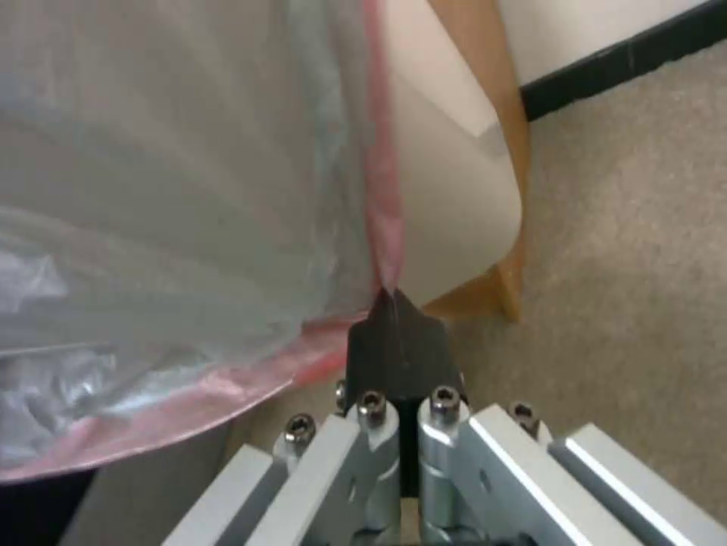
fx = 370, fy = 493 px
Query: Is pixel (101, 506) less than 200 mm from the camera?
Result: Nope
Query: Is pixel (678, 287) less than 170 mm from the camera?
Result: Nope
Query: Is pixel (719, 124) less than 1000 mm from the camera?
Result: Yep
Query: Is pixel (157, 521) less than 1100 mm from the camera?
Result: Yep
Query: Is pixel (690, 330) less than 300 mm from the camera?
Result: Nope
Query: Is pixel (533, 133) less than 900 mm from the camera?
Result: Yep
